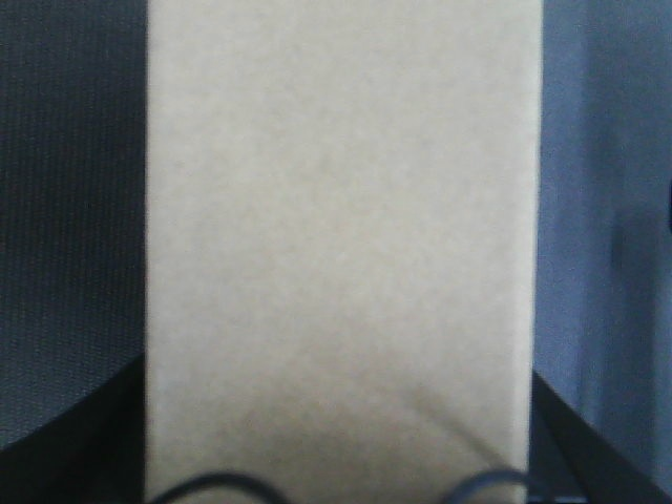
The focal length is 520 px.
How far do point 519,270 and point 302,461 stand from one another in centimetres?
3.9

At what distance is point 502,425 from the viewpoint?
71 mm

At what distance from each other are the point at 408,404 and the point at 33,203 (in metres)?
0.125

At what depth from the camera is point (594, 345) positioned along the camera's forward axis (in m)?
0.256

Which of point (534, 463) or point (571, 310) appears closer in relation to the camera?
point (534, 463)

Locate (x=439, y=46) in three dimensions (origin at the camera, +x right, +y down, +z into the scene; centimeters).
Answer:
(1.6, -2.6, 7.3)

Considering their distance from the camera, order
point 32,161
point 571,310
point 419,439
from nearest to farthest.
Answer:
point 419,439 < point 32,161 < point 571,310

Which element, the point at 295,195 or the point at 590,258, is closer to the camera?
the point at 295,195

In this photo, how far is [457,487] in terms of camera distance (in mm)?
69

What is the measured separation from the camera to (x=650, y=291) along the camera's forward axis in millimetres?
277

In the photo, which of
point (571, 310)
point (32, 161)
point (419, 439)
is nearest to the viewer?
point (419, 439)

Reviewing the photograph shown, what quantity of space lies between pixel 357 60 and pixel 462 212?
2.6 centimetres

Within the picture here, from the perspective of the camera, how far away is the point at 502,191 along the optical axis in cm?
7.3

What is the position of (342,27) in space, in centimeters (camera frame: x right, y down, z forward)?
(0.2, -2.8, 7.3)

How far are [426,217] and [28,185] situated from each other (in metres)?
0.123

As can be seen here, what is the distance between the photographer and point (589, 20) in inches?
10.20

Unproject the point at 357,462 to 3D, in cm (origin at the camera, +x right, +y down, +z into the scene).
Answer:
(0.4, 3.1, 7.0)

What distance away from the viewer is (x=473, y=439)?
2.76 inches

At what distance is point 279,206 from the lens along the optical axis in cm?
7.3

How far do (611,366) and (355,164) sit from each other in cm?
24.6

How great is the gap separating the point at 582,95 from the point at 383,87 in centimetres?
22.4

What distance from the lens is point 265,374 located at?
0.071 m

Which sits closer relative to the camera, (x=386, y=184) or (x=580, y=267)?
(x=386, y=184)
